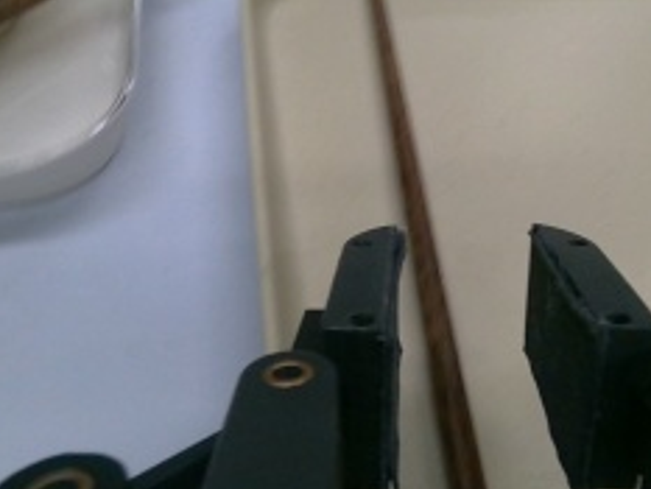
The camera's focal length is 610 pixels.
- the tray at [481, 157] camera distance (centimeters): 16.2
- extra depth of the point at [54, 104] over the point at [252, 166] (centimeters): 3.1
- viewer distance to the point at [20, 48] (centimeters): 18.9
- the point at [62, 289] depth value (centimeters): 14.2
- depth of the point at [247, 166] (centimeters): 16.5
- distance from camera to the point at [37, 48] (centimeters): 18.9
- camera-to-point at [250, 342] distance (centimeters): 13.4
